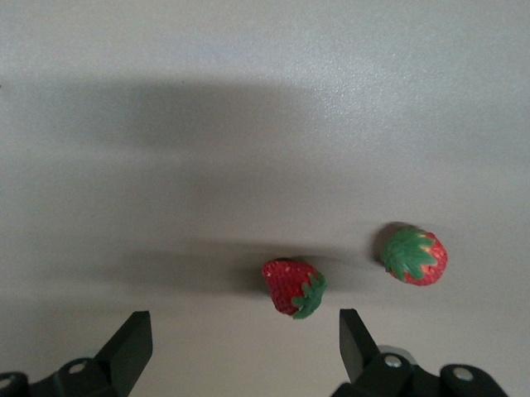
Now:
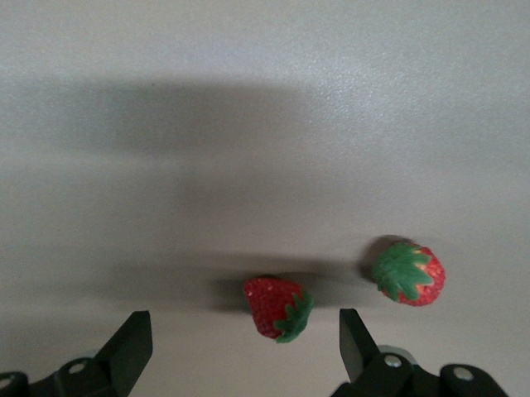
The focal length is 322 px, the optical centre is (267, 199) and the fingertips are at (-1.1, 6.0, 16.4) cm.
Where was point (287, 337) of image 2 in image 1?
[303, 313]
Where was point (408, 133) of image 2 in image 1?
[415, 128]
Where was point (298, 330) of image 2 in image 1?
[313, 307]
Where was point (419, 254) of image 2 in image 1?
[424, 238]
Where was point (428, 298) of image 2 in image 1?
[432, 277]
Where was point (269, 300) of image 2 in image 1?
[287, 280]
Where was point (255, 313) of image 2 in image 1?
[274, 292]
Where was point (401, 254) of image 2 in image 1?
[407, 238]
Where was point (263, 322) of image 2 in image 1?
[282, 299]
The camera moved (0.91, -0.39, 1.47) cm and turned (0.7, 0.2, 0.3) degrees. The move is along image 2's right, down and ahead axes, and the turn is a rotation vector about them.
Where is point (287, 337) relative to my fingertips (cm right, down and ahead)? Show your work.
In image 1: (303, 313)
Lens distortion: small
Without the rotation = (303, 313) rotated by (-0.7, -0.2, -0.3) degrees = (303, 317)
Shift in y = 317 - 337 = -20 px
Pixels from centre = 317 - 199 = 118 px
Depth = (focal length * move down - pixels from centre * move ahead) / shift = (322 * (-0.39) - 118 * 1.47) / (-20) = (-125.58 - 173.46) / (-20) = -299.04 / (-20) = 15.0 cm
Right of the camera = (x - centre x) * depth / focal length = (287 - 267) * 15.0 / 322 = 0.9 cm
Down from the camera = (y - centre y) * depth / focal length = (337 - 199) * 15.0 / 322 = 6.4 cm
Offset = (right, down, depth) - fingertips = (0.9, 6.4, 15.0) - (-1.1, 6.0, 16.4) = (2.0, 0.4, -1.4) cm
Is that point where the fingertips would close? maybe
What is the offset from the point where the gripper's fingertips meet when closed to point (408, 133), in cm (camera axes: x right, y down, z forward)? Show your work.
In image 1: (415, 128)
Lens distortion: small
Without the rotation = (415, 128) rotated by (-0.7, -0.2, -0.3) degrees = (413, 131)
Shift in x = 413 - 408 = 5 px, too small to triangulate
Depth: about 15.0 cm
Right of the camera = (x - centre x) * depth / focal length = (408 - 267) * 15.0 / 322 = 6.6 cm
Down from the camera = (y - centre y) * depth / focal length = (133 - 199) * 15.0 / 322 = -3.1 cm
Offset = (right, down, depth) - fingertips = (6.6, -3.1, 15.0) - (-1.1, 6.0, 16.4) = (7.7, -9.1, -1.4) cm
Is that point where the fingertips would close? no
